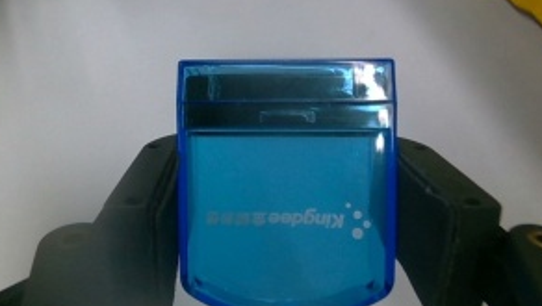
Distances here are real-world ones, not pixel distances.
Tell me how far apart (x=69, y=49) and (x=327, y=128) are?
0.792 feet

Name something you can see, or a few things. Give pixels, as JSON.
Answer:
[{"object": "small clear blue plastic box", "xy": [284, 197]}]

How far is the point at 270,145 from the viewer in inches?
3.32

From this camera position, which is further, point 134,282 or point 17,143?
point 17,143

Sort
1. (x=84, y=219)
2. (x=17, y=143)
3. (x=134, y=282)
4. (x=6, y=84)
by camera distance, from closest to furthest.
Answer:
(x=134, y=282) → (x=84, y=219) → (x=17, y=143) → (x=6, y=84)

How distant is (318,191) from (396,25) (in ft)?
0.669

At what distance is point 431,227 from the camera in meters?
0.078

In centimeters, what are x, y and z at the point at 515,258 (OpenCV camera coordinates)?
(3.8, 1.6, 6.6)

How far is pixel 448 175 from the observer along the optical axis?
8.3 centimetres

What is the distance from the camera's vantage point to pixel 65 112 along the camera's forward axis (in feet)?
0.792

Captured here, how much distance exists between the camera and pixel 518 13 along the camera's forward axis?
0.829 feet

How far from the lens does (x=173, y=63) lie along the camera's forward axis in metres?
0.252

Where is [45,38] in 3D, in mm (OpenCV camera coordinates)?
(-158, -81, 270)

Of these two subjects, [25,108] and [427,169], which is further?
[25,108]

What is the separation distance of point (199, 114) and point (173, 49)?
191mm

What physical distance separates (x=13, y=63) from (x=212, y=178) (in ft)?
0.819

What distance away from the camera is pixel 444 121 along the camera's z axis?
0.733ft

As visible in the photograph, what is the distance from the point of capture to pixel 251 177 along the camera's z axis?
0.084 meters
